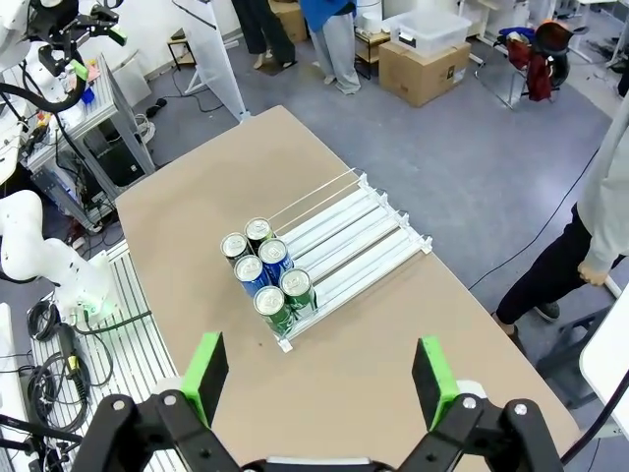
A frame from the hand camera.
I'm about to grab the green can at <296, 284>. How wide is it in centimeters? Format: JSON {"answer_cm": 4.9}
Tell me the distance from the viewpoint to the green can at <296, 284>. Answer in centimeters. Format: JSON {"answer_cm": 59.0}
